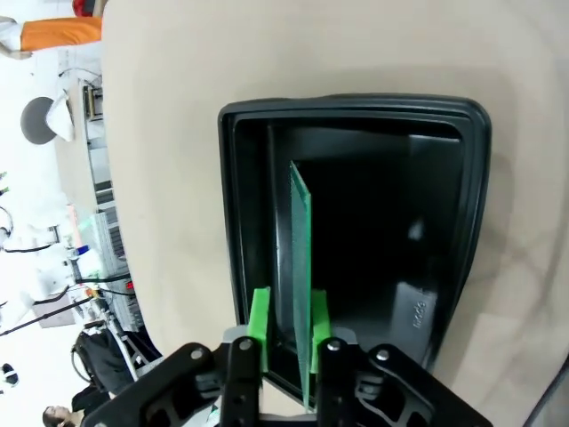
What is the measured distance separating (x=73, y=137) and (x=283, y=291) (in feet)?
4.776

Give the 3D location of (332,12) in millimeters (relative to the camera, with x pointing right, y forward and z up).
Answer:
(25, 137, 107)

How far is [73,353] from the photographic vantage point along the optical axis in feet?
4.515

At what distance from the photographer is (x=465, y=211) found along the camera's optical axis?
3.92 inches

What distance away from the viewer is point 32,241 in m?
1.742

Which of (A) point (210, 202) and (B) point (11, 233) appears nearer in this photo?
(A) point (210, 202)

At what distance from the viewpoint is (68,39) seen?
144.7 cm

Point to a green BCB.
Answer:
[301, 231]

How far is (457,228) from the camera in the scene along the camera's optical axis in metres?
0.104

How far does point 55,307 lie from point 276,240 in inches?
96.26

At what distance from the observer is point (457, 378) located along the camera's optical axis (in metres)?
0.143

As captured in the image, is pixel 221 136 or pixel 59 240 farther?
pixel 59 240

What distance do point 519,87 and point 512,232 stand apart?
0.060 m

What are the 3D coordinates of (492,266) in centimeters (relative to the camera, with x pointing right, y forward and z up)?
(9.3, 12.0, -1.9)

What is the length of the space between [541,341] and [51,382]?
124.25 inches

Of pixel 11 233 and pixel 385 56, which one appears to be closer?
pixel 385 56

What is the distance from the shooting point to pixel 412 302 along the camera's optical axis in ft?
0.498

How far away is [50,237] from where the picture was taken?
5.967 ft
